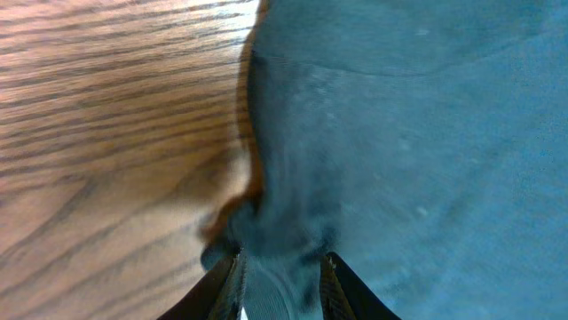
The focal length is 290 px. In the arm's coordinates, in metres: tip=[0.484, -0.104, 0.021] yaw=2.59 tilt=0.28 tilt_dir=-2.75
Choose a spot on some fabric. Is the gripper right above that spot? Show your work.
Fabric: at (409, 89)
Where the gripper would land: (272, 227)
Offset right in the picture ≈ 0.056 m
Offset up in the picture ≈ 0.057 m
Picture right, in the arm's axes = (cos(yaw), sin(yaw)) = (cos(2.59), sin(2.59)) = (-0.852, 0.524)
Picture up, in the arm's axes = (-sin(yaw), cos(yaw)) = (-0.524, -0.852)
Move = offset right × picture right + offset up × picture up = 0.056 × (-0.852, 0.524) + 0.057 × (-0.524, -0.852) = (-0.078, -0.019) m
New position = tip + move = (0.484, -0.104) + (-0.078, -0.019) = (0.406, -0.123) m
Length of the move = √((-0.078)² + (-0.019)²) = 0.080 m
Lined up (within 0.02 m)? 0.080 ≥ 0.02, so no
